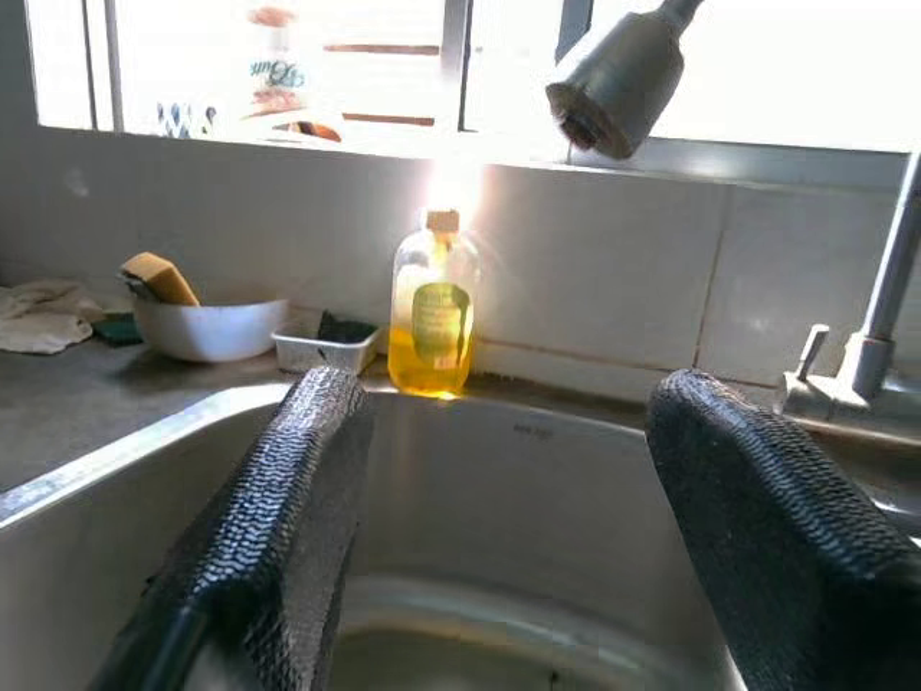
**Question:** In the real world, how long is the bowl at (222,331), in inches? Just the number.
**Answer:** 4.3

